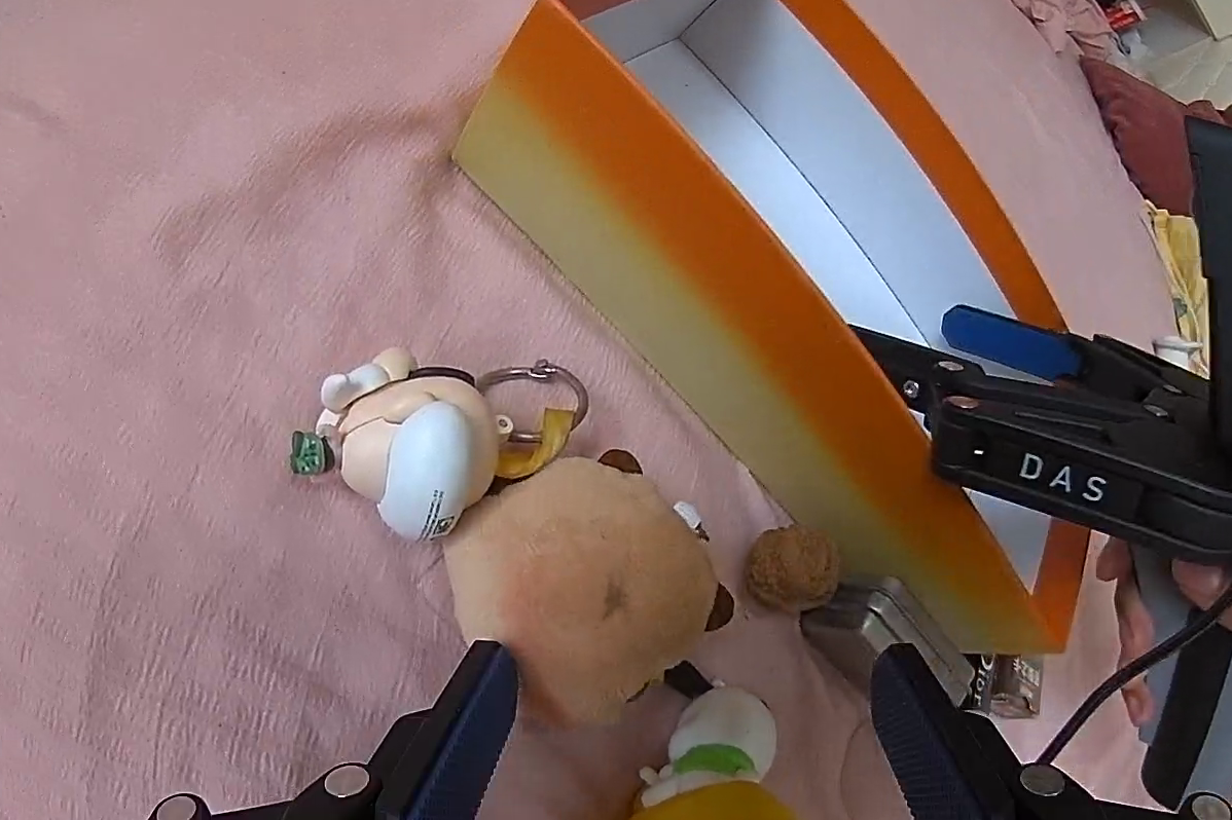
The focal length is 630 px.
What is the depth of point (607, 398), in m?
0.16
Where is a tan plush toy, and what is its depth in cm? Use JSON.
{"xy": [576, 565], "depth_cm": 11.4}
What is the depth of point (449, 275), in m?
0.14
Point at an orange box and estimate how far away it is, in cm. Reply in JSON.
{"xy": [747, 97], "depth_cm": 21.5}
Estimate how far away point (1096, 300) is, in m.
0.44
